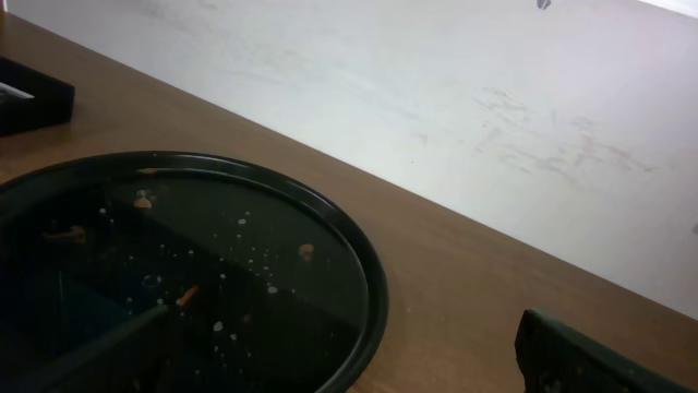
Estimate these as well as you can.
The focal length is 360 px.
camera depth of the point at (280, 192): 0.475 m
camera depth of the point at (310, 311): 0.322 m
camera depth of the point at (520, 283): 0.486 m
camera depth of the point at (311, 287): 0.350 m
